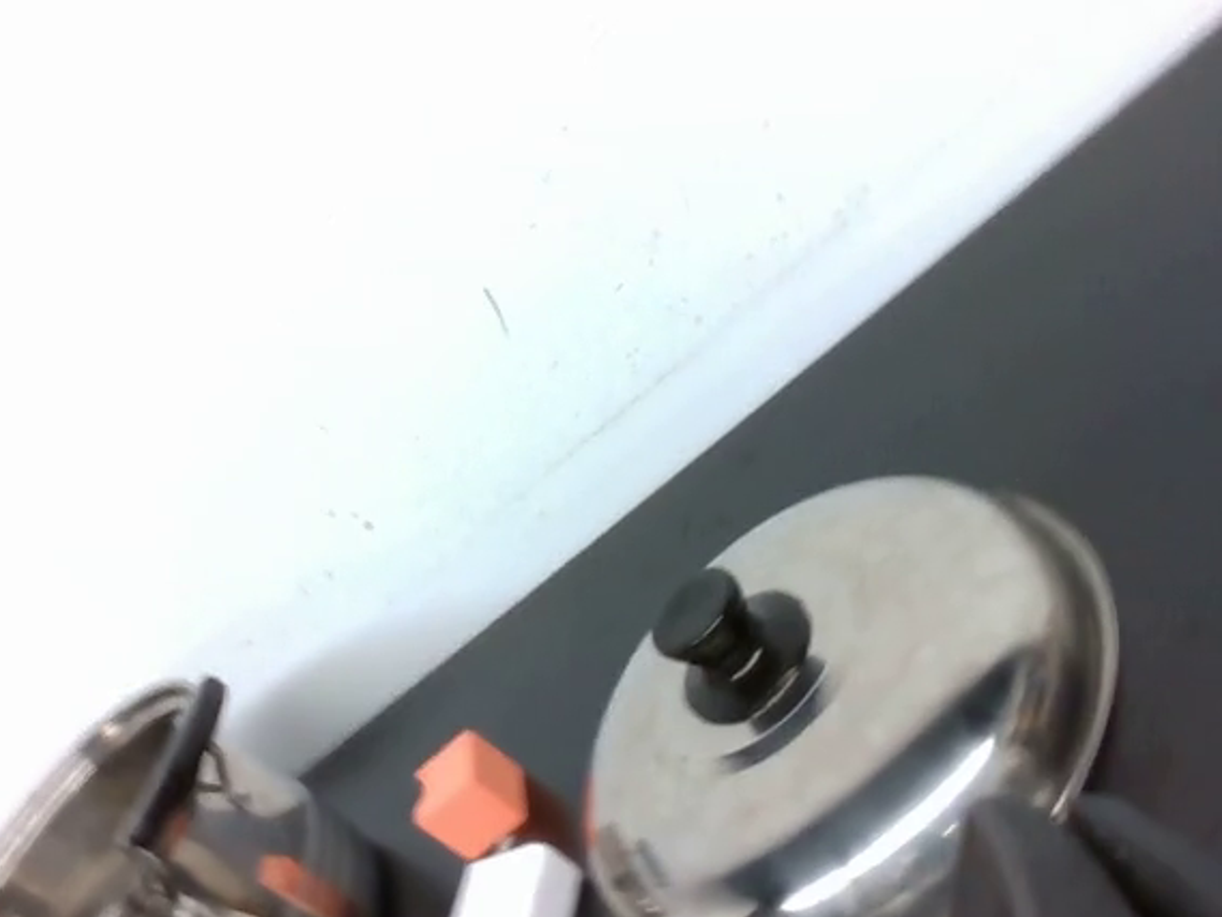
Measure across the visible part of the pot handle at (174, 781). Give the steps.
Real size ~ 7.7 cm
Edges: (141, 849), (222, 685)
Size in pixels = sqrt((222 - 141)**2 + (849 - 685)**2) = 183 px
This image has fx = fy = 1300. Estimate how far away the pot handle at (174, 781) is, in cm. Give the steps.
Distance = focal length * real size / size in pixels = 1300 * 7.7 / 183 = 54.7 cm
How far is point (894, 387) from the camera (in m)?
0.56
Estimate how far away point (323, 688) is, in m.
0.78
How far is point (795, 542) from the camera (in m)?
0.50
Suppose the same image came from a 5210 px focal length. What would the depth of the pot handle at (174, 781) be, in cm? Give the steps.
Distance = focal length * real size / size in pixels = 5210 * 7.7 / 183 = 219.2 cm
